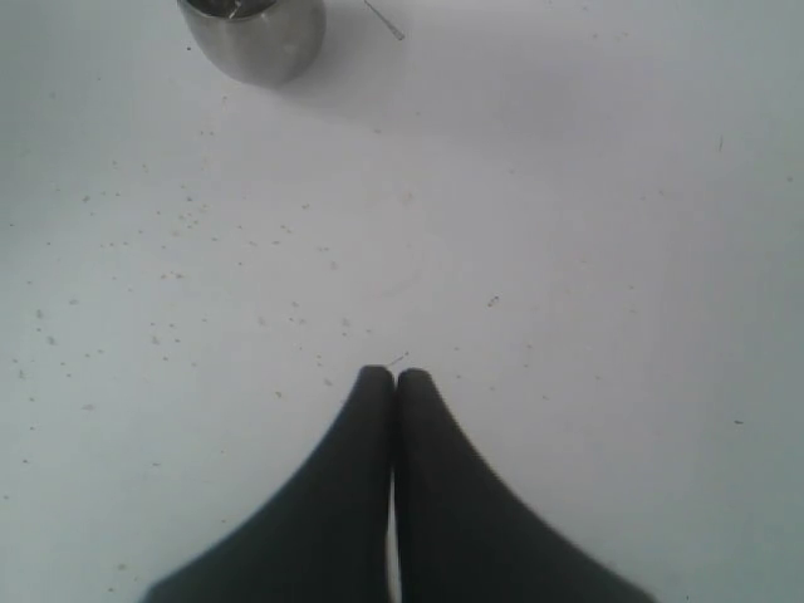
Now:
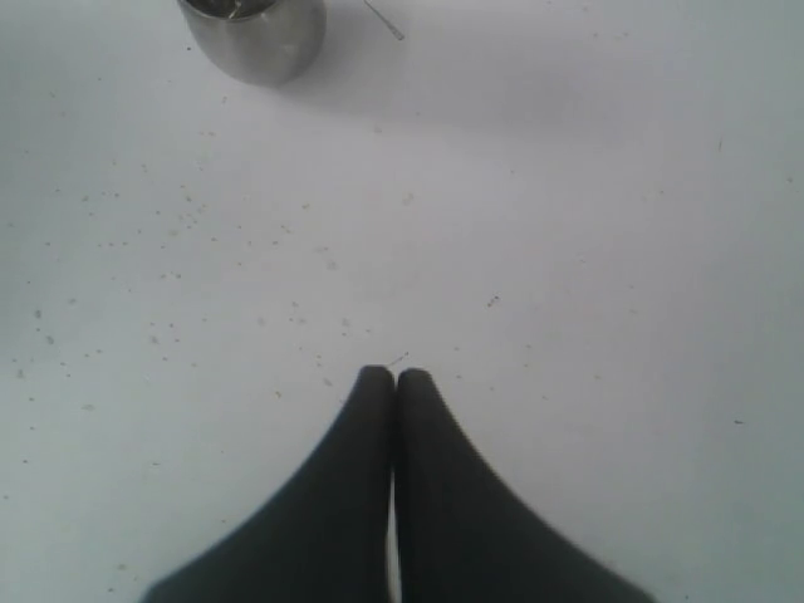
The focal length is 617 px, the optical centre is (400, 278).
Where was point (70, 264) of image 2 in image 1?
[70, 264]
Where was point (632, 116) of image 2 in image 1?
[632, 116]
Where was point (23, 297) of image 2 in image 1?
[22, 297]
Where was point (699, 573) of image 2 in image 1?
[699, 573]
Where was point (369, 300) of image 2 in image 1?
[370, 301]
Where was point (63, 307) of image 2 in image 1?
[62, 307]
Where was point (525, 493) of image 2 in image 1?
[525, 493]
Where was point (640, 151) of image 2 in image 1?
[640, 151]
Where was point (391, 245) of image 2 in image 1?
[391, 245]
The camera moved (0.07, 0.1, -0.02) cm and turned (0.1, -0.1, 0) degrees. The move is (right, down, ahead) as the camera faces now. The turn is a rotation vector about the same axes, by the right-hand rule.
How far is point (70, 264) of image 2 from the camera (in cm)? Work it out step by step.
In image 1: (70, 264)
Lens distortion: small
Without the rotation = (70, 264) rotated by (-0.1, 0.1, 0) degrees = (71, 265)
Shift in x = 71 - 70 = 1 px, too small to triangulate
Estimated depth ≈ 38.4 cm
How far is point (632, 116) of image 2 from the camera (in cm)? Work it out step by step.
In image 1: (632, 116)
Lens distortion: small
Without the rotation = (632, 116) rotated by (-0.1, 0.1, 0) degrees = (633, 117)
Shift in x = 633 - 632 = 1 px, too small to triangulate
Estimated depth ≈ 38.7 cm
